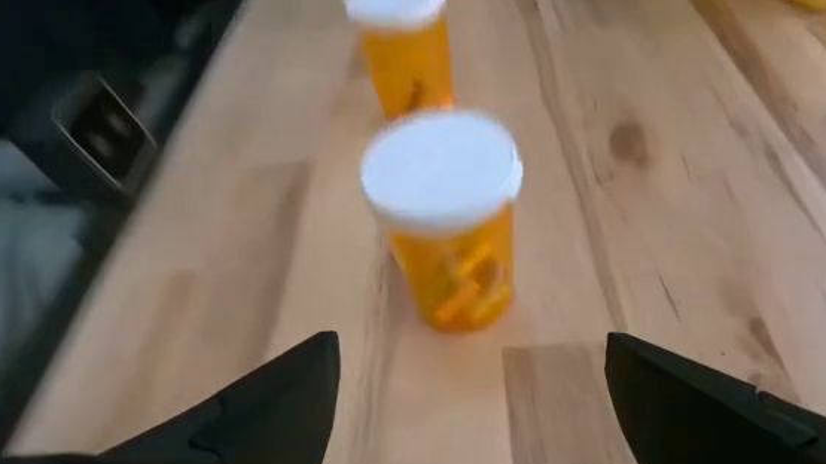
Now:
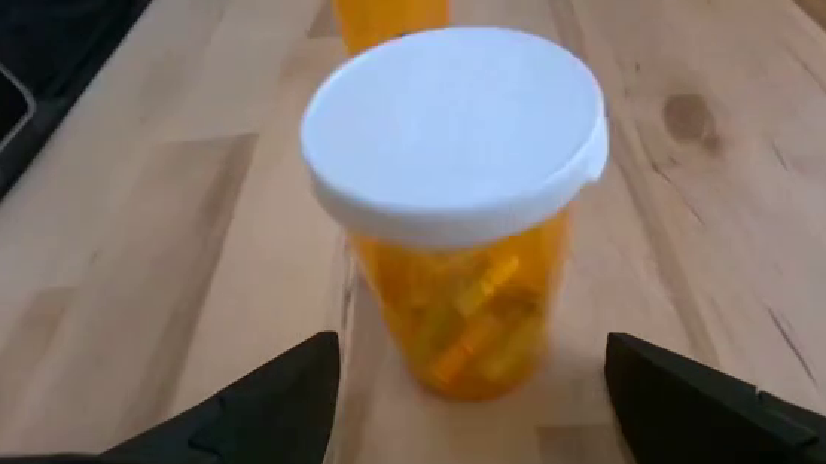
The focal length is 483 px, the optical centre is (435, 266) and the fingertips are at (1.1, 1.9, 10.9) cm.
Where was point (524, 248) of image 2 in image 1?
[481, 236]
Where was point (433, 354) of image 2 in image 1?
[437, 305]
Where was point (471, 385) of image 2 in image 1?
[461, 325]
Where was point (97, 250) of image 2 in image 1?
[208, 246]
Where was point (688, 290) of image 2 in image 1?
[608, 264]
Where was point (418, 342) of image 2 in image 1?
[427, 298]
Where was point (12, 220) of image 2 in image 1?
[147, 225]
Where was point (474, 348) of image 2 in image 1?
[462, 301]
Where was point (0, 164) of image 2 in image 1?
[131, 183]
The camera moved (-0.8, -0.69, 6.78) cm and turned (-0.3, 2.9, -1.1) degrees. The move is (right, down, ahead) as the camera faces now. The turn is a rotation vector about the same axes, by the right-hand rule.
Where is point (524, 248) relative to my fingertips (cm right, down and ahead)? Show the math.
Match in image 1: (481, 236)
Lens distortion: small
Without the rotation = (481, 236) rotated by (0.3, -2.9, 1.1) degrees = (457, 234)
Parallax in x = 457 - 524 = -67 px
Pixels from centre = 457 - 435 = 22 px
Depth = (focal length * move right - pixels from centre * move ahead) / parallax = (483 * (-0.8) - 22 * 6.78) / (-67) = (-386.4 - 149.16) / (-67) = -535.56 / (-67) = 8.0 cm
Right of the camera = (x - centre x) * depth / focal length = (524 - 435) * 8.0 / 483 = 1.5 cm
Down from the camera = (y - centre y) * depth / focal length = (248 - 266) * 8.0 / 483 = -0.3 cm
From the fingertips = (right, down, depth) - fingertips = (1.5, -0.3, 8.0) - (1.1, 1.9, 10.9) = (0.4, -2.2, -2.9) cm
Between the fingers? no
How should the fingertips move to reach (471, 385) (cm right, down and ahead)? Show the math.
Match in image 1: (461, 325)
Lens distortion: small
Without the rotation = (461, 325) rotated by (0.3, -2.9, 1.1) degrees = (435, 323)
Parallax in y = 323 - 385 = -62 px
Pixels from centre = 323 - 266 = 57 px
Depth = (focal length * move down - pixels from centre * move ahead) / parallax = (483 * (-0.69) - 57 * 6.78) / (-62) = (-333.27 - 386.46) / (-62) = -719.73 / (-62) = 11.6 cm
Right of the camera = (x - centre x) * depth / focal length = (471 - 435) * 11.6 / 483 = 0.9 cm
Down from the camera = (y - centre y) * depth / focal length = (385 - 266) * 11.6 / 483 = 2.9 cm
From the fingertips = (right, down, depth) - fingertips = (0.9, 2.9, 11.6) - (1.1, 1.9, 10.9) = (-0.2, 1.0, 0.7) cm
Between the fingers? maybe
